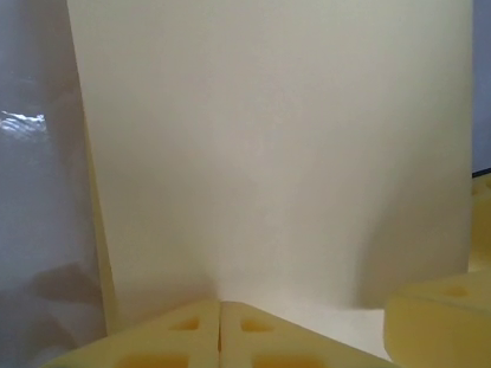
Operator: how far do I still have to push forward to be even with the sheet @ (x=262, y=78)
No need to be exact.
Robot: 2 cm
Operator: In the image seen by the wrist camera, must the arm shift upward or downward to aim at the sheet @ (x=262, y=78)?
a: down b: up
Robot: b
